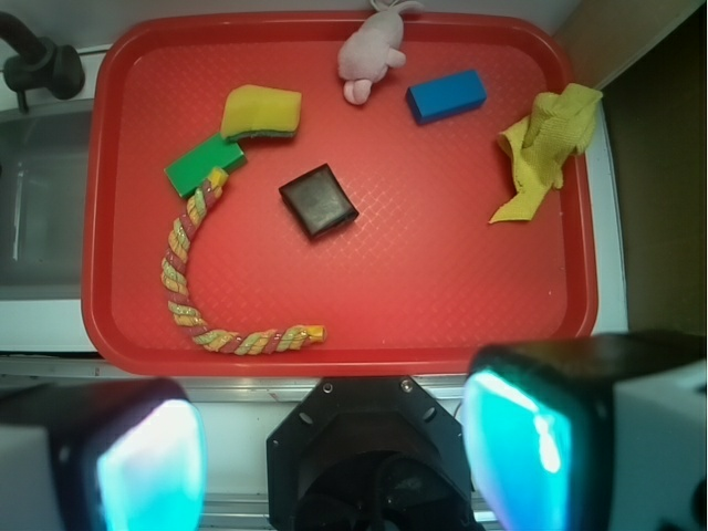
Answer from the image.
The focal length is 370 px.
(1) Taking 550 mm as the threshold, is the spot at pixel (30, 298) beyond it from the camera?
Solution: nope
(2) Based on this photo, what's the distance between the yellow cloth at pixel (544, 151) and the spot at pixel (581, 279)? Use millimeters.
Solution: 112 mm
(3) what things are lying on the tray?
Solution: sponge, cloth, plush toy, twisted rope, green, blue and dark blocks
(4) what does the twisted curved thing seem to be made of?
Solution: braided rope or cord
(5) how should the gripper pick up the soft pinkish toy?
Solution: close gently around the middle of its body so it squishes a little without slipping.
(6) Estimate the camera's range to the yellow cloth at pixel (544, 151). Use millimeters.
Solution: 290 mm
